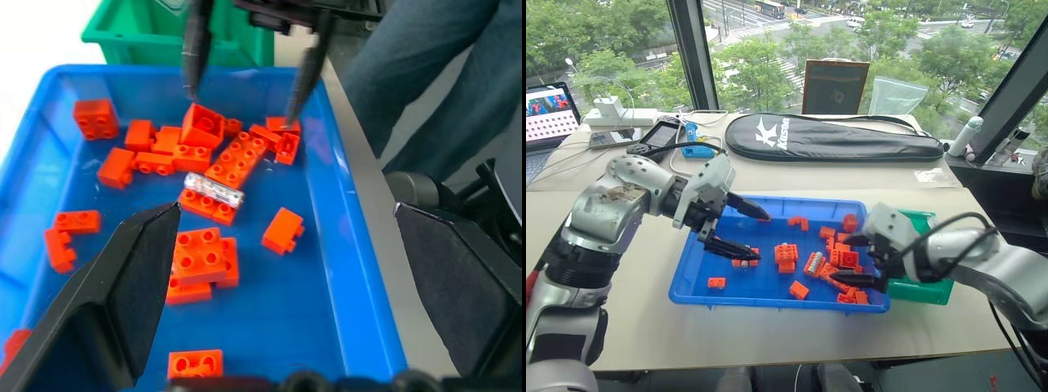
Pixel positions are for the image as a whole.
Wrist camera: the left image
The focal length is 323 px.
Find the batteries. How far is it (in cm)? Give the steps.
Pixel: (215, 189)
Edges: (185, 177), (242, 202)
Size in pixels = sqrt((242 - 185)^2 + (202 - 177)^2) = 62 px
Actual size ≈ 4.6 cm
Distance = focal length * actual size / size in pixels = 323 * 4.6 / 62 = 24.0 cm
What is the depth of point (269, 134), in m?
0.286
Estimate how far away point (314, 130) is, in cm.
26.2
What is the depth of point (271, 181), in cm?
27.4
